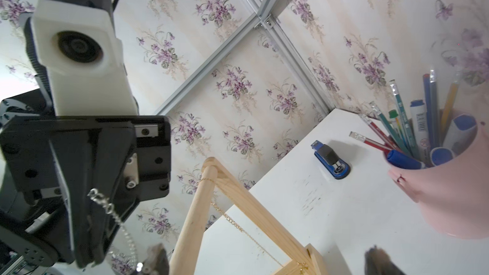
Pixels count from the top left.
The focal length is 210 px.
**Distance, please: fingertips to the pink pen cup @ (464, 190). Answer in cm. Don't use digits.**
twenty-four centimetres

